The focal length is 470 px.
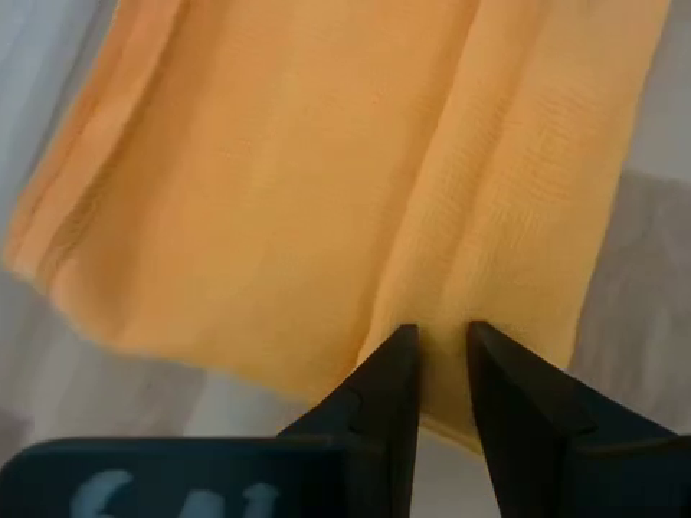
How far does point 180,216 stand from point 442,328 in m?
0.077

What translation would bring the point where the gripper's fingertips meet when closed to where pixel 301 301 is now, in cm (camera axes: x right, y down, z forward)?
(-3.3, -0.9, 1.4)

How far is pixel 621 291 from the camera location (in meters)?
0.108

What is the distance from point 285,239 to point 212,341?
1.28 inches

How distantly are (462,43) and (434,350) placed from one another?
0.262 ft

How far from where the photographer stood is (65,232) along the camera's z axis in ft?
0.428

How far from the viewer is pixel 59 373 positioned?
0.454ft

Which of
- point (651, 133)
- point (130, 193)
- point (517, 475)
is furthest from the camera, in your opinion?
point (130, 193)

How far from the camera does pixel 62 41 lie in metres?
0.152

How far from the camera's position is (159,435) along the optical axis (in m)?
0.131

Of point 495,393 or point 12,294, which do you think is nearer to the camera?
point 495,393

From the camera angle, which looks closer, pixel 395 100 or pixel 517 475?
pixel 517 475

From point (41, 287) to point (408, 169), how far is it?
0.329 ft

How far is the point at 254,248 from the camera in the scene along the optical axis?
0.415 feet

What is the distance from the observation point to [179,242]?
131 mm

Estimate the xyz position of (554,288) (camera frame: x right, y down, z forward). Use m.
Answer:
(0.050, 0.007, 0.105)

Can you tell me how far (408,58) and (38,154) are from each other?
0.113 m

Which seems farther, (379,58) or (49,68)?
(49,68)

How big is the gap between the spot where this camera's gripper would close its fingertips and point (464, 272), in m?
0.018

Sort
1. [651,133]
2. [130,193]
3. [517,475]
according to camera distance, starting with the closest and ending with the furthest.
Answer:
[517,475]
[651,133]
[130,193]

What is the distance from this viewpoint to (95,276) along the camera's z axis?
13.1cm

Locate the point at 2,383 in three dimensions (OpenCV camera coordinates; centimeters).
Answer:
(-9.6, 3.5, 14.1)

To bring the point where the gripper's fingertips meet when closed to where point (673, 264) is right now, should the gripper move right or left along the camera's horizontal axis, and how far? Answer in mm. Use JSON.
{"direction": "right", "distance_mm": 59}

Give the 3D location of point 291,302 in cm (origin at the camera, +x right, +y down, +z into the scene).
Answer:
(-1.3, 1.1, 12.2)

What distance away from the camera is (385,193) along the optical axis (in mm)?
121

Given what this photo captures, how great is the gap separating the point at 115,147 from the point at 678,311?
0.153m

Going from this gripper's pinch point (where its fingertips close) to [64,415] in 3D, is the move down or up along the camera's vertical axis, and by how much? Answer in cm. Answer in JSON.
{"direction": "down", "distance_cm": 2.3}
